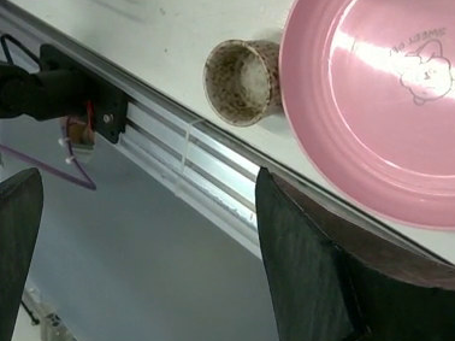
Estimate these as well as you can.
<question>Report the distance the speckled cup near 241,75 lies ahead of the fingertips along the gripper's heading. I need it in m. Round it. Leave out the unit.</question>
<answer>0.22</answer>
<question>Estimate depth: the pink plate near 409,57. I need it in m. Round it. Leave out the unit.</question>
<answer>0.32</answer>
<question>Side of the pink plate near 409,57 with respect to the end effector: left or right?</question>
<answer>right</answer>
